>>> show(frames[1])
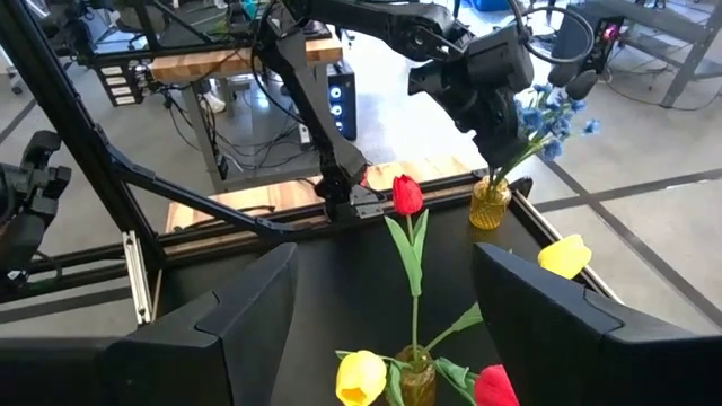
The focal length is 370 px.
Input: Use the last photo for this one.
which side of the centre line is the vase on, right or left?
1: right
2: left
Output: 1
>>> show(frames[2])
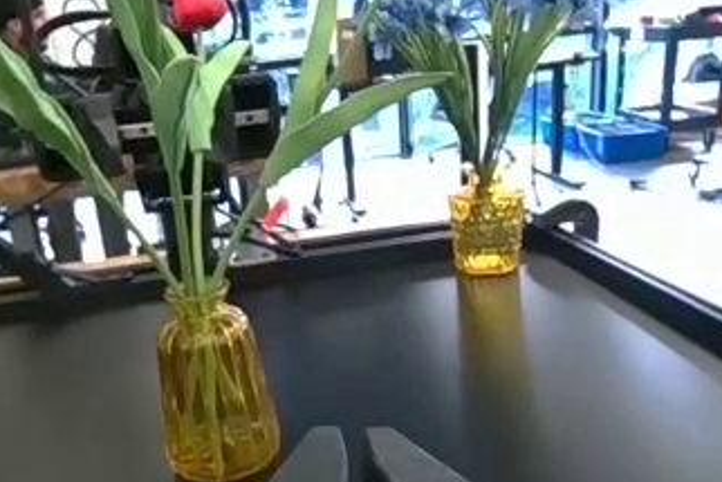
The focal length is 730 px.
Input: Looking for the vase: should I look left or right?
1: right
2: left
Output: 2
